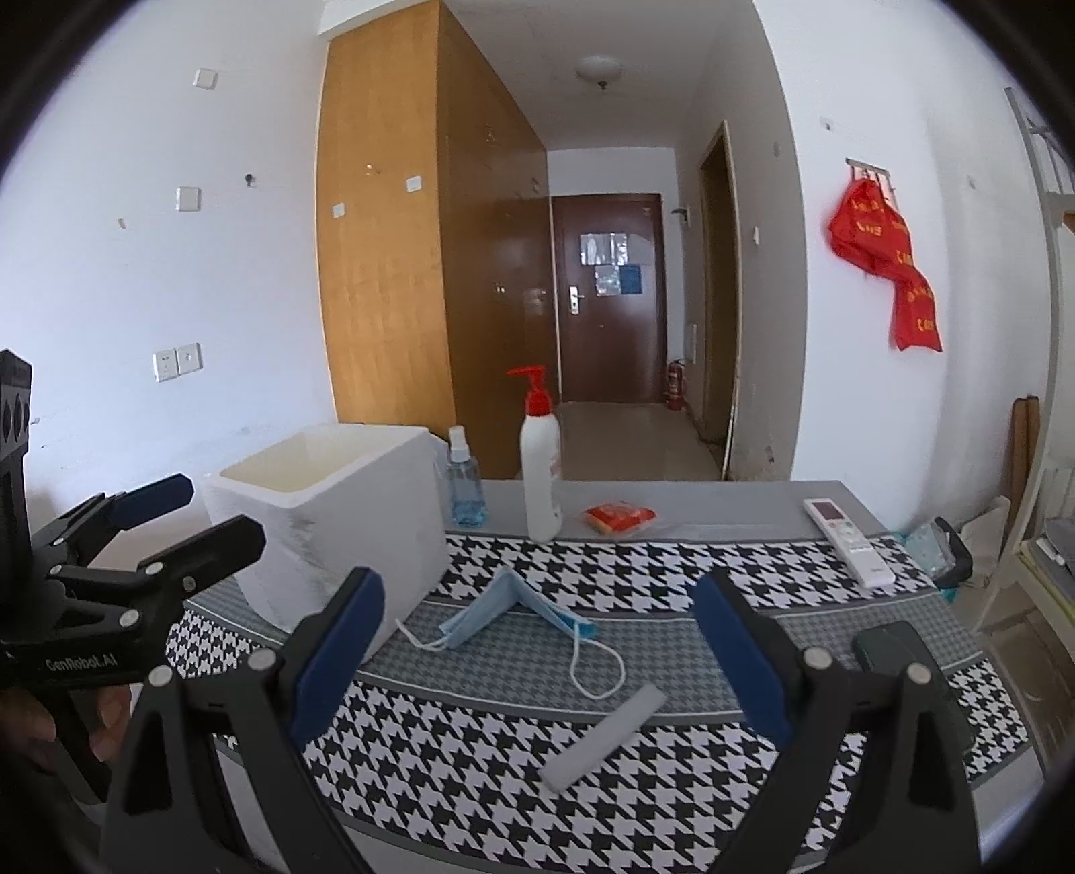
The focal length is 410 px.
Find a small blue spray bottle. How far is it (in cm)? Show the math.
Location: (464, 487)
Opposite edges: (455, 425), (470, 528)
Apparent size = √((470 - 455)² + (528 - 425)²) = 104 px
True size ≈ 13.5 cm
Depth = focal length · true size / apparent size = 410 · 13.5 / 104 = 53.2 cm
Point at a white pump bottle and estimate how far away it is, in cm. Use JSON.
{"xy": [539, 470], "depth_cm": 44.7}
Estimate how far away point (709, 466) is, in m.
2.45
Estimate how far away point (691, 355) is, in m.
3.24
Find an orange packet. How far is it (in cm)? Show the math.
Location: (619, 515)
Opposite edges: (585, 519), (654, 519)
Apparent size = 654 - 585 = 69 px
True size ≈ 8.4 cm
Depth = focal length · true size / apparent size = 410 · 8.4 / 69 = 49.9 cm
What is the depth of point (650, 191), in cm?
315.0
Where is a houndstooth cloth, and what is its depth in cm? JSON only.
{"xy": [672, 558], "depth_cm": 42.9}
